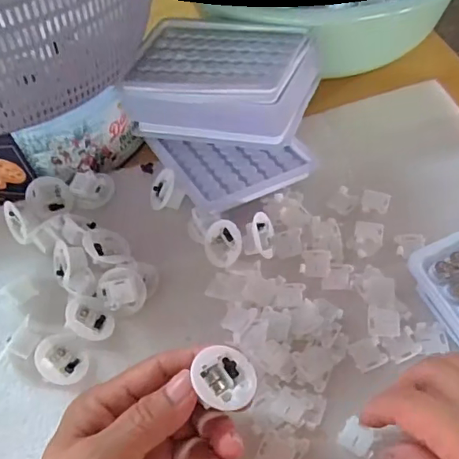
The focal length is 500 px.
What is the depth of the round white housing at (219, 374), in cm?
24.5
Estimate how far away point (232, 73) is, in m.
0.351
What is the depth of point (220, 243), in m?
0.347
